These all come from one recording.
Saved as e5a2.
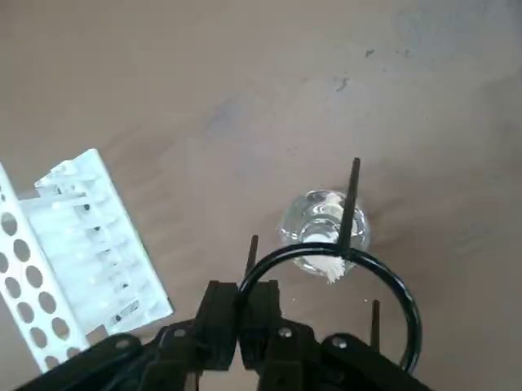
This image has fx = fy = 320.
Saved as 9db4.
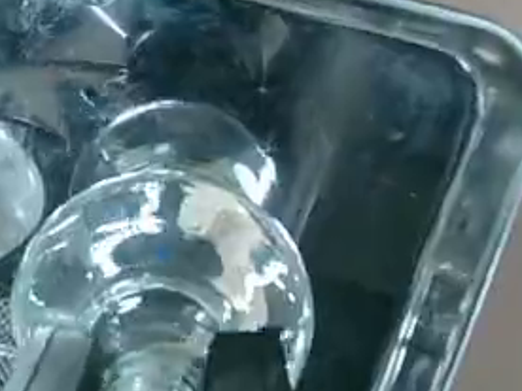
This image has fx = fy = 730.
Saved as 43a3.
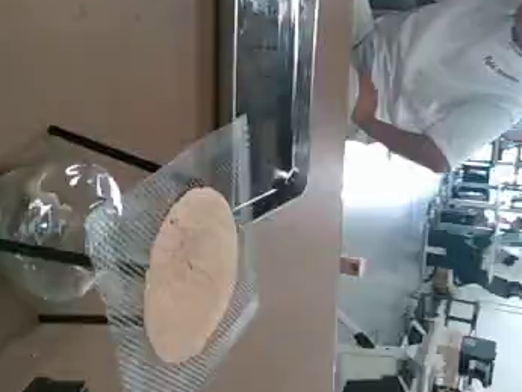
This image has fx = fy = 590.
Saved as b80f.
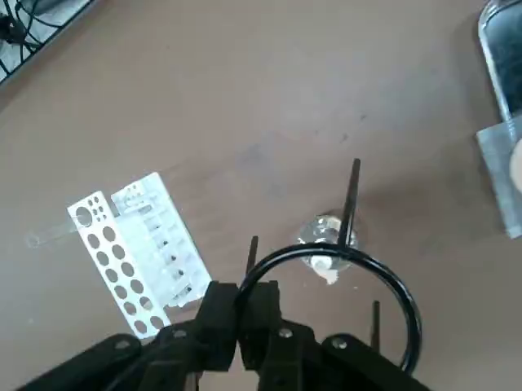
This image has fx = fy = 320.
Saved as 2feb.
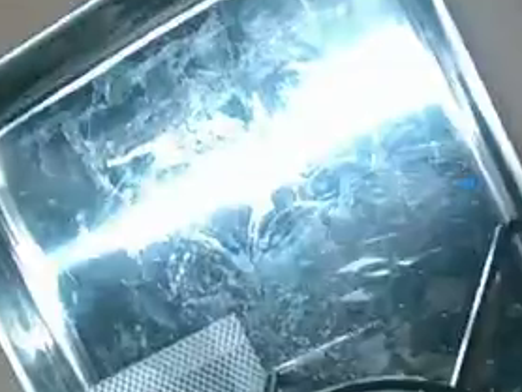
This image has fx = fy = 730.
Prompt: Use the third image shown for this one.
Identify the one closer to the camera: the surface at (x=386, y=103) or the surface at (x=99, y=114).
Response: The surface at (x=99, y=114)

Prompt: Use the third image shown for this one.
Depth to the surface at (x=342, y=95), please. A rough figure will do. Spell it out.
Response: Eighty-seven centimetres

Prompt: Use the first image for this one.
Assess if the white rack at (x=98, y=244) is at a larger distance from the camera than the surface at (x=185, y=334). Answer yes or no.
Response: Yes

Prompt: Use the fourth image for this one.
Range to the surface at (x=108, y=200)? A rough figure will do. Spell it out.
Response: Fifty-four centimetres

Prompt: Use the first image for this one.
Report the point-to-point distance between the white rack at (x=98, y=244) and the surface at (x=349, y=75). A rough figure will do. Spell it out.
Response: Thirty-four centimetres

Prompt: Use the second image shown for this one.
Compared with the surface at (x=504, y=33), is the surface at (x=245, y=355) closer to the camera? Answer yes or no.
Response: Yes

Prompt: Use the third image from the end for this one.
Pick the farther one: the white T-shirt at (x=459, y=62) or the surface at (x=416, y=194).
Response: The surface at (x=416, y=194)

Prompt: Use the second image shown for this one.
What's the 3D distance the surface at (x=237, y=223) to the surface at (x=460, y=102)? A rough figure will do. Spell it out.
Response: Eight centimetres

